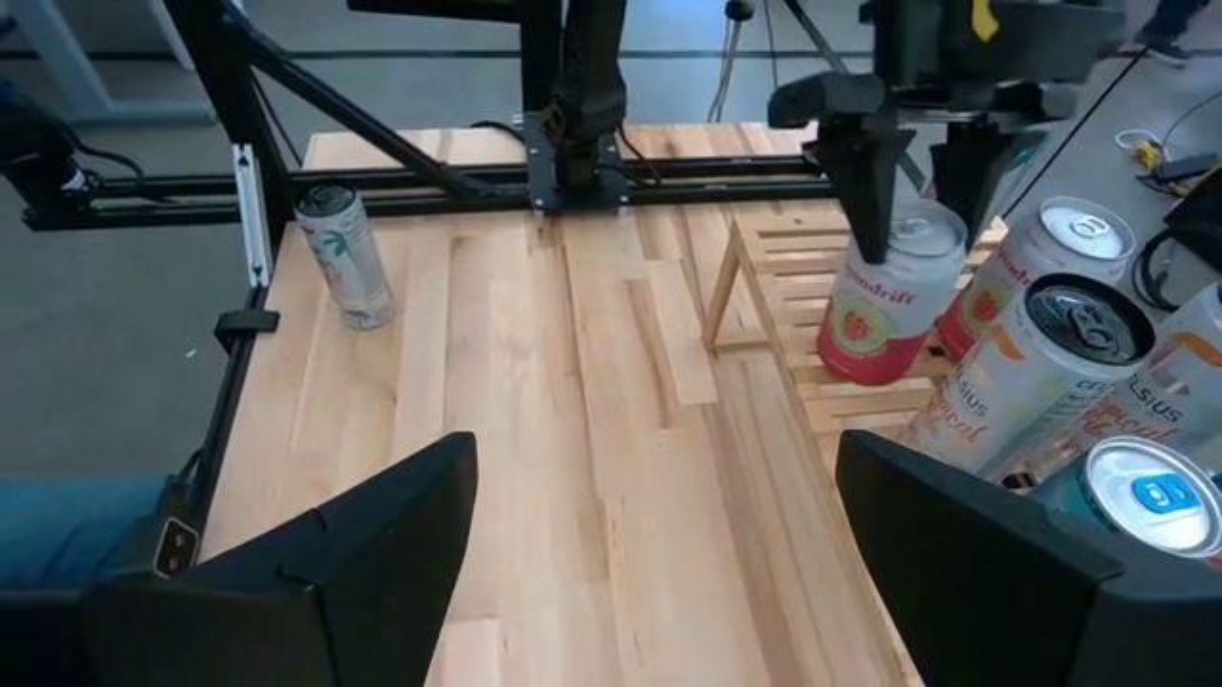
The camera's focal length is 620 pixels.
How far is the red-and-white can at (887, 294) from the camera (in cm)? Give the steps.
True size: about 12.6 cm
Edges: (846, 379), (933, 203)
Size in pixels = sqrt((933 - 846)^2 + (379 - 203)^2) = 196 px
Distance from the camera = focal length * true size / size in pixels = 620 * 12.6 / 196 = 39.9 cm
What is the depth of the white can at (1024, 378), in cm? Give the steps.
True size: about 5.2 cm
Edges: (983, 337), (1065, 419)
Size in pixels = sqrt((1065 - 983)^2 + (419 - 337)^2) = 116 px
Distance from the camera = focal length * true size / size in pixels = 620 * 5.2 / 116 = 27.8 cm
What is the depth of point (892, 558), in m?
0.090
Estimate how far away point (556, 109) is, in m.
0.695
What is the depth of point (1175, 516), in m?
0.241
